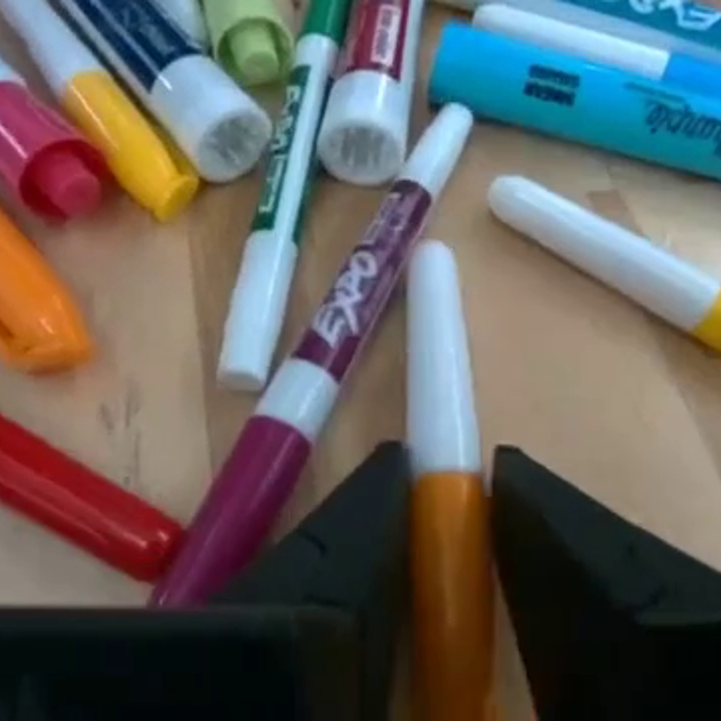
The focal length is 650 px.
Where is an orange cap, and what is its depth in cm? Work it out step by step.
Position in the image: (451, 571)
Endpoints: (414, 597), (492, 596)
Apparent span = √((492 − 414)² + (597 − 596)²) = 78 px
Real span ≈ 1.1 cm
Depth = focal length × real span ÷ apparent span = 650 × 1.1 ÷ 78 = 9.2 cm
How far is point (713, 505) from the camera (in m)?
0.116
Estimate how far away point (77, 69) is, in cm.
13.3
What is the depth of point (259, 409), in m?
0.108
